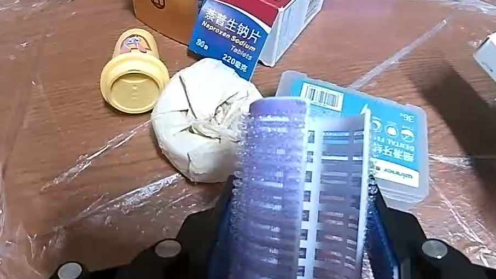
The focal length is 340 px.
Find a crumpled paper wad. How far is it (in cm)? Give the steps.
Position in the image: (198, 116)
Edges: (180, 173), (222, 62)
Size in pixels = √((222 − 180)² + (173 − 62)²) = 119 px
Real size ≈ 5.6 cm
Distance from the camera = focal length × real size / size in pixels = 340 × 5.6 / 119 = 16.0 cm
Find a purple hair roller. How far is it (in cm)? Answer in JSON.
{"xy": [296, 215], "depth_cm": 7.8}
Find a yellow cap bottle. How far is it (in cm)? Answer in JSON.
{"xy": [133, 73], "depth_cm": 14.5}
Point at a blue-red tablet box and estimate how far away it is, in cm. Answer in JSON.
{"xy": [259, 6], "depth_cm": 17.0}
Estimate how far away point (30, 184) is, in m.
0.127
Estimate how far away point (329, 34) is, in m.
0.233
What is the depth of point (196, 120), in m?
0.146
